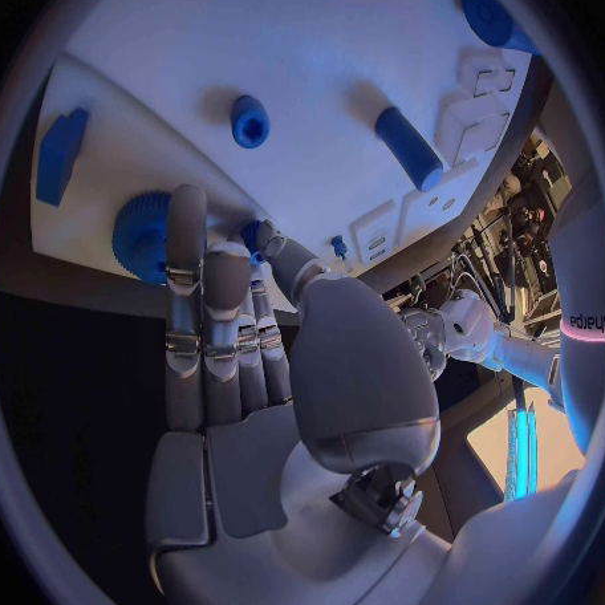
Question: What's the distance between the blue gear at (x=143, y=238) and the spot at pixel (x=372, y=227)? A rough figure will do.
Answer: 8 inches.

Question: In this picture, how far from the camera is the spot at pixel (x=403, y=212)? A rough figure will do.
Answer: 7 inches.

Question: Measure the straight-line distance from the spot at pixel (x=324, y=173) to the spot at pixel (x=366, y=222). A rough figure will do.
Answer: 3 inches.

Question: I want the one farther from the camera, the blue gear at (x=143, y=238) or the spot at pixel (x=324, y=173).
Answer: The spot at pixel (x=324, y=173).

Question: Which is more close to camera, the spot at pixel (x=400, y=182) or the spot at pixel (x=366, y=222)?
Answer: The spot at pixel (x=400, y=182).

